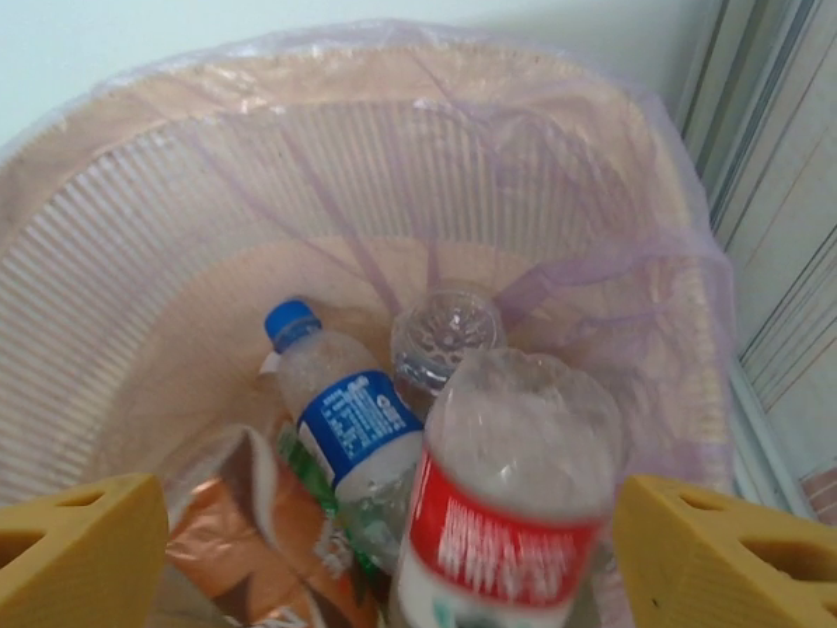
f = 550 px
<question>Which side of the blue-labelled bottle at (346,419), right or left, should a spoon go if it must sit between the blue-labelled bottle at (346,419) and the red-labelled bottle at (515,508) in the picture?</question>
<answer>Right.</answer>
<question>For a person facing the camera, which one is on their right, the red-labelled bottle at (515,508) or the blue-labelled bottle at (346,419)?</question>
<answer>The blue-labelled bottle.</answer>
